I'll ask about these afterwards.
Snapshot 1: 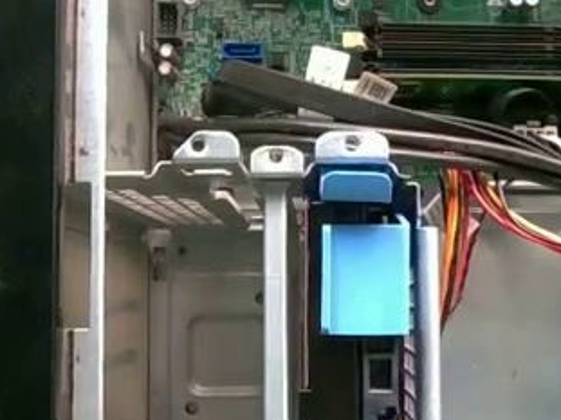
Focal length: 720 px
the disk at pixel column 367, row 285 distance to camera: 165 mm.
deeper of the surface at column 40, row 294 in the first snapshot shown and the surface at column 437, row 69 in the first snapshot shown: The surface at column 437, row 69 in the first snapshot shown.
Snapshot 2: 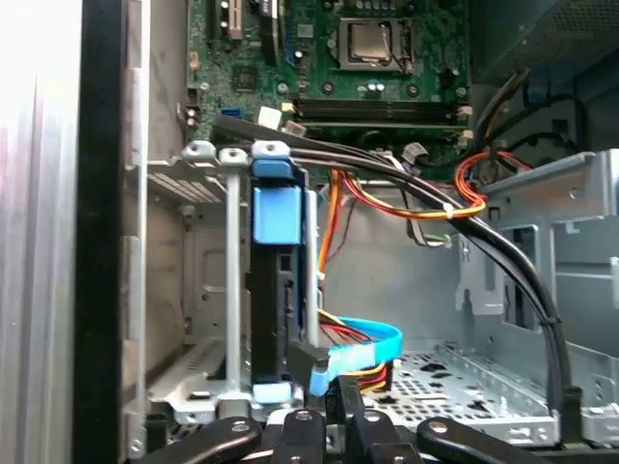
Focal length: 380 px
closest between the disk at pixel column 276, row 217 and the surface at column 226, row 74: The disk at pixel column 276, row 217.
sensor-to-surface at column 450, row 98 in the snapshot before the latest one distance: 294 mm.
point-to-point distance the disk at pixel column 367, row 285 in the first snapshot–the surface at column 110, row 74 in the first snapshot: 139 mm.
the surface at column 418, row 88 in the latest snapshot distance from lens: 331 mm.
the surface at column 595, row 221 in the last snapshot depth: 253 mm.
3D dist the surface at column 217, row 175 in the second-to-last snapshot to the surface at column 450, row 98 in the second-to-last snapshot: 139 mm.
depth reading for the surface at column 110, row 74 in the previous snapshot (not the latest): 260 mm.
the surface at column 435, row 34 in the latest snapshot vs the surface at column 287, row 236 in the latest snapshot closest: The surface at column 287, row 236 in the latest snapshot.
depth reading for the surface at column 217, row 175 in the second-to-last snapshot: 193 mm.
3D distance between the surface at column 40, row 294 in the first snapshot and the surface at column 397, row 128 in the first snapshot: 135 mm.
